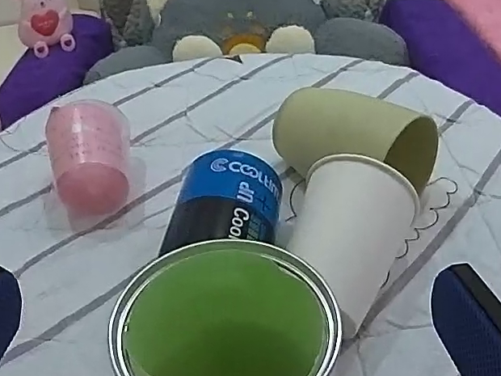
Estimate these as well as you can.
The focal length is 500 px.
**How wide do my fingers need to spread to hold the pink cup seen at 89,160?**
about 2.4 in

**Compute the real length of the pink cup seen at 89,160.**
about 3.6 in

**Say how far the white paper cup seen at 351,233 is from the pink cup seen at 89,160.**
about 7.3 in

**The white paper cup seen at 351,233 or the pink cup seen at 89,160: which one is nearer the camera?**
the white paper cup

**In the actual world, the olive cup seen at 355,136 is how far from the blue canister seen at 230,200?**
about 3.5 in

